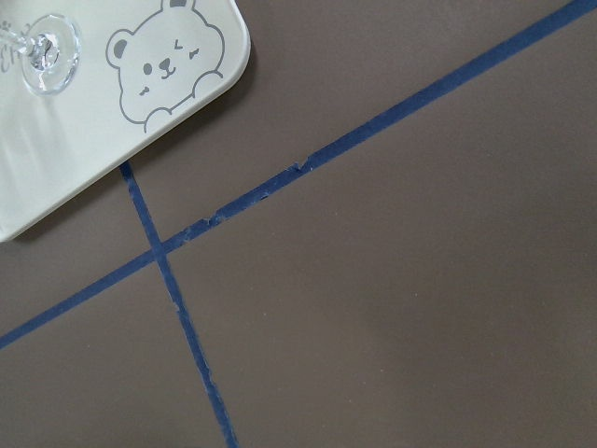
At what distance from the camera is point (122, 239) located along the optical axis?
0.348m

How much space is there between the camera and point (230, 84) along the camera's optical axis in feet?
0.995

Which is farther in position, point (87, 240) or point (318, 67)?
point (87, 240)

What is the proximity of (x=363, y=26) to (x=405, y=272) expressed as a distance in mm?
160

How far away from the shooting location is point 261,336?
0.301 meters

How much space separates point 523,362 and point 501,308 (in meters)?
0.032

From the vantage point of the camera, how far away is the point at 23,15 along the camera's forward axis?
39.3 cm

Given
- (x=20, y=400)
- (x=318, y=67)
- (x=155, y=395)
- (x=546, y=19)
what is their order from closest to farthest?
(x=546, y=19)
(x=318, y=67)
(x=155, y=395)
(x=20, y=400)

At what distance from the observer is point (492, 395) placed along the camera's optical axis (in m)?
0.248

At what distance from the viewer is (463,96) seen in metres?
0.256

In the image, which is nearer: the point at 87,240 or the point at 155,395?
the point at 155,395

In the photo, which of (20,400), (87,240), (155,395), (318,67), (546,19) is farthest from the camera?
(20,400)

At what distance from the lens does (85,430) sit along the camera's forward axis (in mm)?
359

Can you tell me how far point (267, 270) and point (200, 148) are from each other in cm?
10.4

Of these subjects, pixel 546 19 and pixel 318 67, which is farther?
pixel 318 67

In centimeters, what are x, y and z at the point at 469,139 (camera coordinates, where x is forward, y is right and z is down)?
(25.5, 10.0, -4.9)

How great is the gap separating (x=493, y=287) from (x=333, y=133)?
0.446 feet

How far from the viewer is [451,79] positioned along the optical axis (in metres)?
0.259

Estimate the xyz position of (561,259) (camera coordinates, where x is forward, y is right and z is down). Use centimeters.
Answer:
(23.7, 14.4, 2.1)

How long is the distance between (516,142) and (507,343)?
0.114 metres

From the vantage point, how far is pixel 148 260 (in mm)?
338

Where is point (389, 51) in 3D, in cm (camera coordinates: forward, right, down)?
(27.3, 5.7, -10.8)

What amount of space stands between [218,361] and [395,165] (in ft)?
0.610
